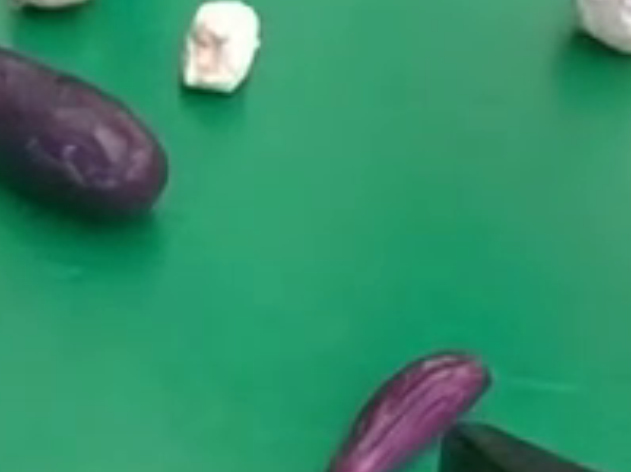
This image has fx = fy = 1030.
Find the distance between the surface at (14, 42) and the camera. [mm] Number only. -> 424
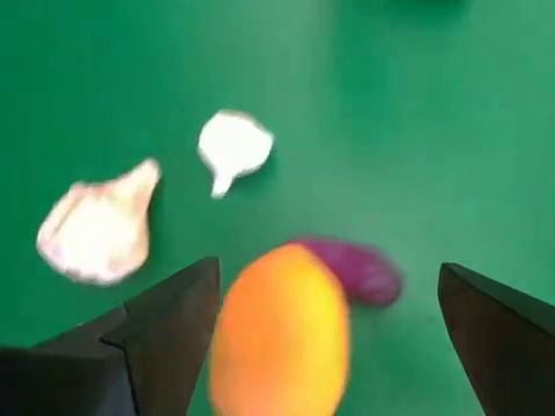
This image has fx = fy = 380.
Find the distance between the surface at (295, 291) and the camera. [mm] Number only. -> 141
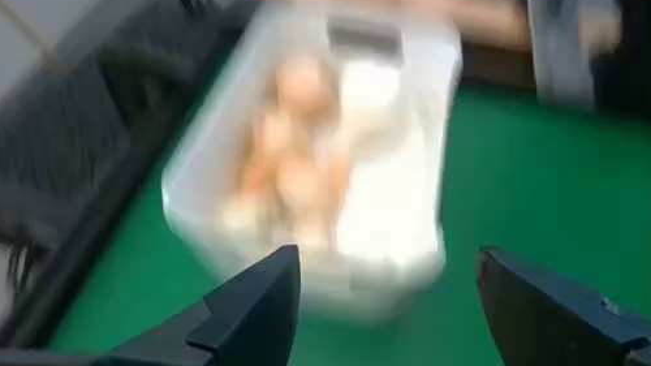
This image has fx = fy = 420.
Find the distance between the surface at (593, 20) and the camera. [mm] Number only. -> 395
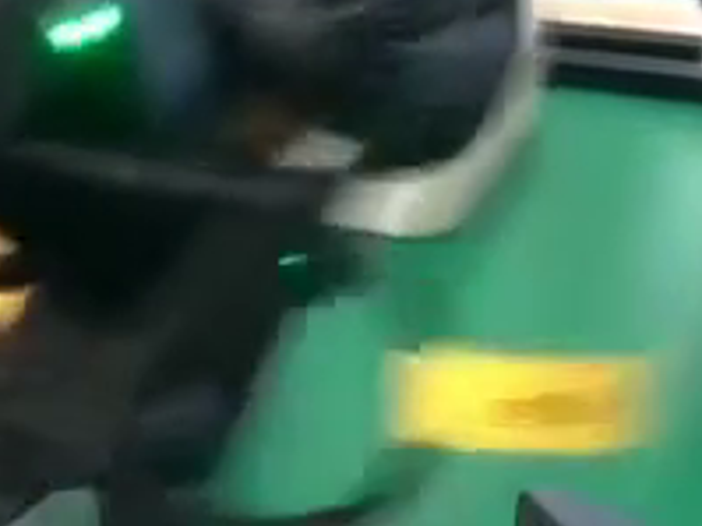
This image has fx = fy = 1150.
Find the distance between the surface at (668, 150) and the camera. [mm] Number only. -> 668
